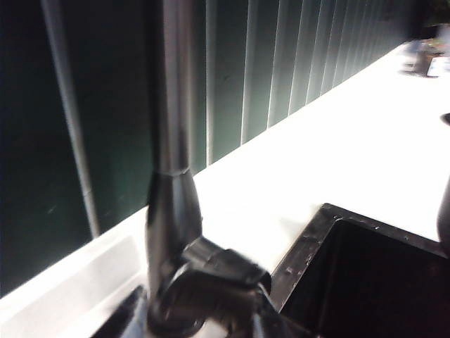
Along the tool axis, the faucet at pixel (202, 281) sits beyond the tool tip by 3.7 cm.
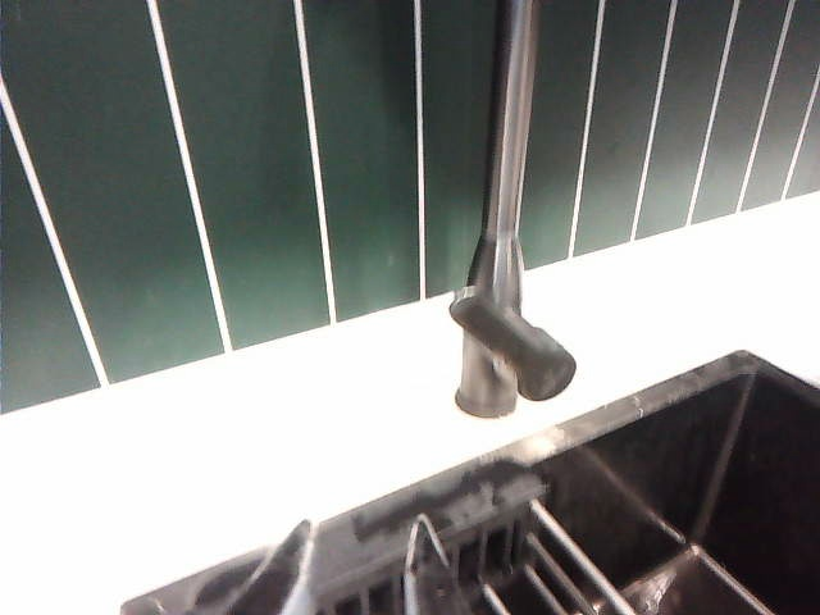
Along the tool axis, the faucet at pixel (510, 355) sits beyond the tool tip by 21.6 cm.
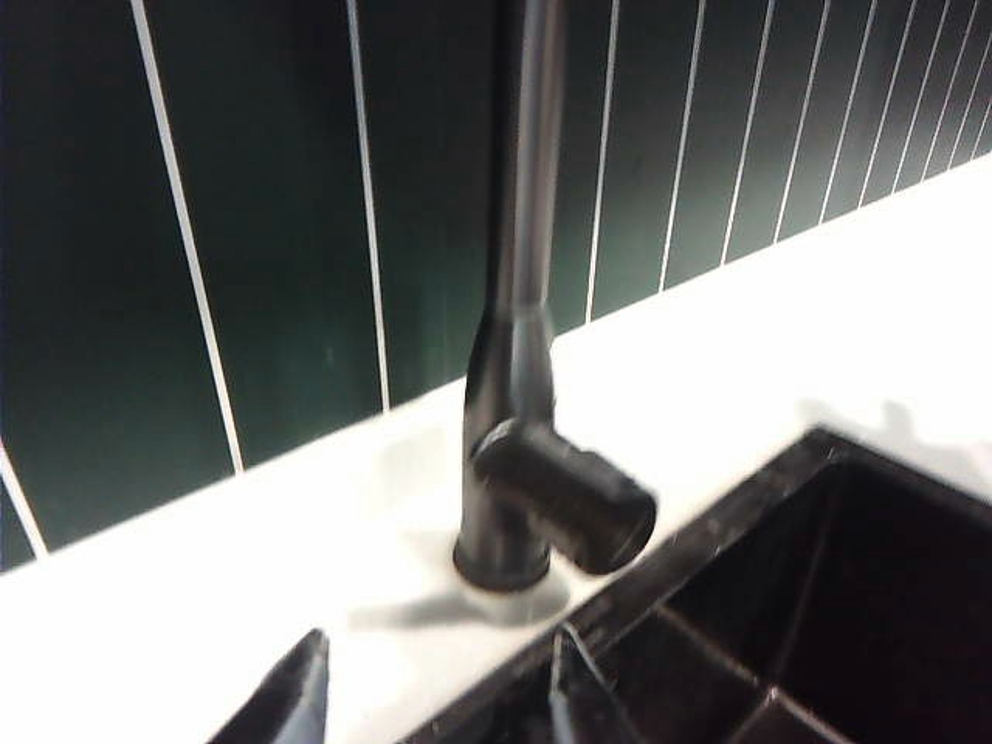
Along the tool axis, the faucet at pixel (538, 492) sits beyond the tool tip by 11.4 cm.
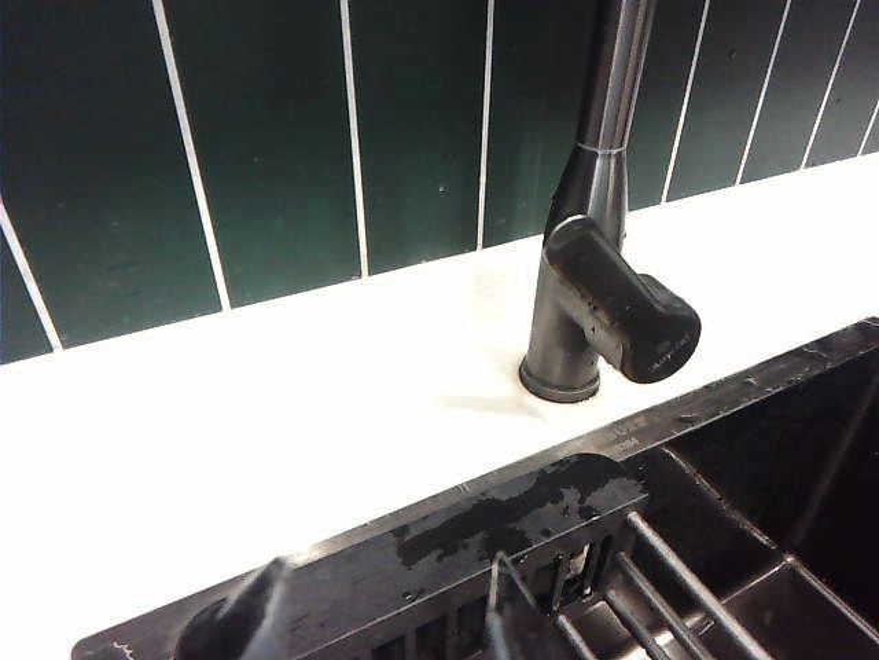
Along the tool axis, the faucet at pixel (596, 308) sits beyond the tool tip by 16.2 cm.
